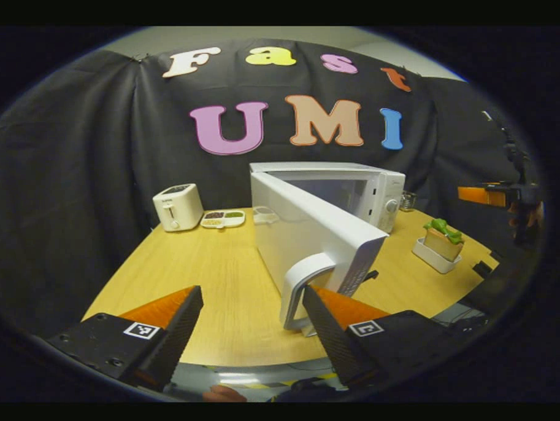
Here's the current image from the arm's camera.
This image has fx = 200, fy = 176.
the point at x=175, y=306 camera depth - 9.3 cm
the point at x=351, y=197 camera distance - 58.9 cm
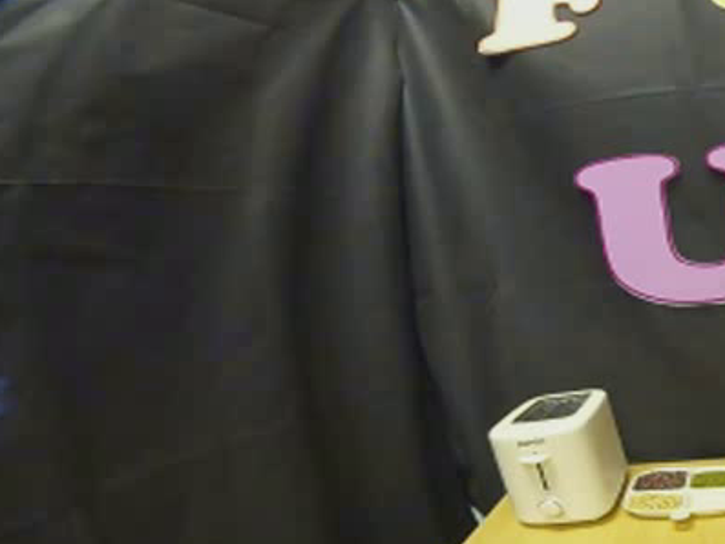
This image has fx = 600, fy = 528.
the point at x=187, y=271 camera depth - 71.4 cm
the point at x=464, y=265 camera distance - 89.2 cm
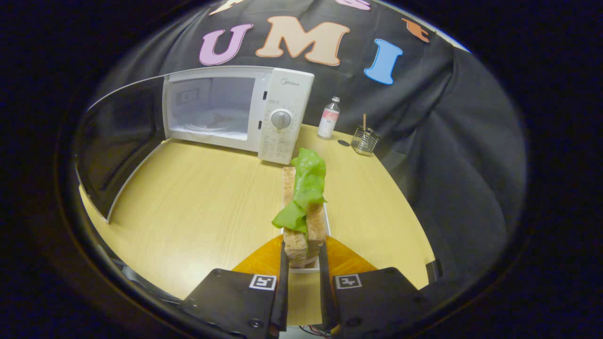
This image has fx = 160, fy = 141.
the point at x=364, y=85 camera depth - 55.6 cm
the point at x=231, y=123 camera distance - 41.9 cm
